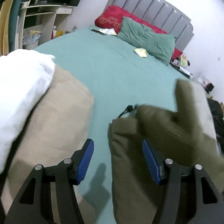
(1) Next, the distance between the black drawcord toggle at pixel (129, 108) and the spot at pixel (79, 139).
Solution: 17.5 cm
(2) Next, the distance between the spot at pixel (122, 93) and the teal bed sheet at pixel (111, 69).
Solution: 14.3 cm
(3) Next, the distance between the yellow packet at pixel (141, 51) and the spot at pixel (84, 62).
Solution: 55.9 cm
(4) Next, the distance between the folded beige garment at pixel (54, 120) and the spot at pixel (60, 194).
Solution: 11.6 cm
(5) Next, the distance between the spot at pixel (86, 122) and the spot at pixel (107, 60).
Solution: 37.4 cm
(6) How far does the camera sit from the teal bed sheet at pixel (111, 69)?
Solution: 40.9 cm
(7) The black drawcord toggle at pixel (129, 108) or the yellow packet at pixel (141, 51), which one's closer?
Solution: The black drawcord toggle
